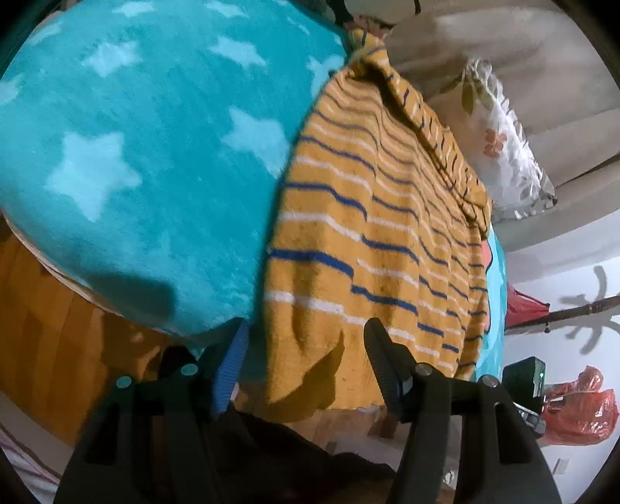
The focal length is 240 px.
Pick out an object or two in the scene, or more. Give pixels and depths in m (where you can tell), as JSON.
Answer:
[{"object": "teal fleece blanket", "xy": [147, 155], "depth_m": 0.097}, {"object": "small yellow knit sweater", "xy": [372, 217], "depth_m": 0.173}, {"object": "floral pillow", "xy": [508, 155]}]

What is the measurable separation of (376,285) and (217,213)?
0.12 m

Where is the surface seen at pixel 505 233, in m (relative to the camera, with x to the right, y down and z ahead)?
(0.669, -0.090, 0.594)

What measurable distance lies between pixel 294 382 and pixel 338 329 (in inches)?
1.39

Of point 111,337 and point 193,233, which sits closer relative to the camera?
point 193,233

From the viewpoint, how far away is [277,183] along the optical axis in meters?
0.14

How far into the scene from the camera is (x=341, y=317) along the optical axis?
4.77 inches

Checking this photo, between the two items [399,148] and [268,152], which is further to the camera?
[399,148]

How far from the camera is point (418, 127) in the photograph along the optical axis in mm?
263

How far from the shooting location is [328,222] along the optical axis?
5.00 inches

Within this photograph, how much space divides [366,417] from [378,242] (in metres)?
1.25

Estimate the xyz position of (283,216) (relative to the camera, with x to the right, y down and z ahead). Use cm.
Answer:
(-1.3, -2.3, 12.8)

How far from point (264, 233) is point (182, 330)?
68mm

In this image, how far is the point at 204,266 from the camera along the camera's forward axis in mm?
108

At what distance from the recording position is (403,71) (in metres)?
0.37

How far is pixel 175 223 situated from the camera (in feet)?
0.34

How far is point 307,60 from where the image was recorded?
0.20 metres
